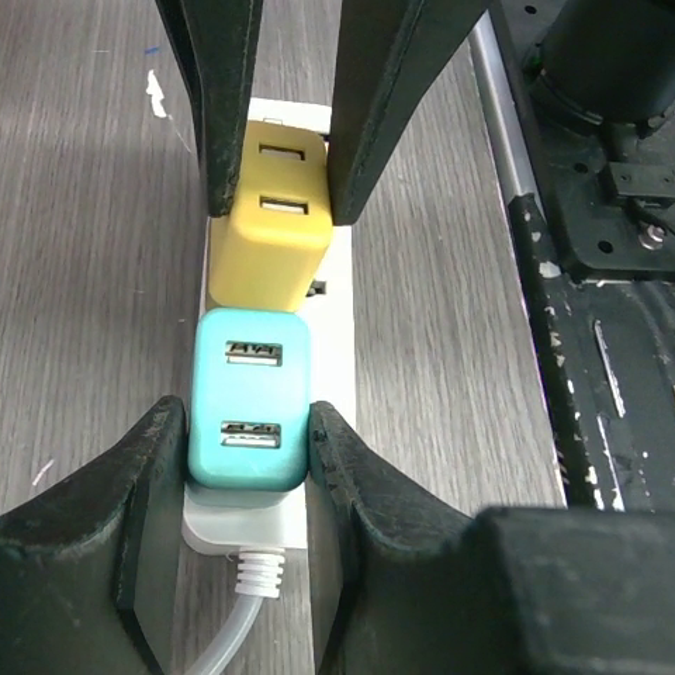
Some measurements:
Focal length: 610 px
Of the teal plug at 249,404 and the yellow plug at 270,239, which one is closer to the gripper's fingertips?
teal plug
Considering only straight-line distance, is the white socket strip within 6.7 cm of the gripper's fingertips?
yes
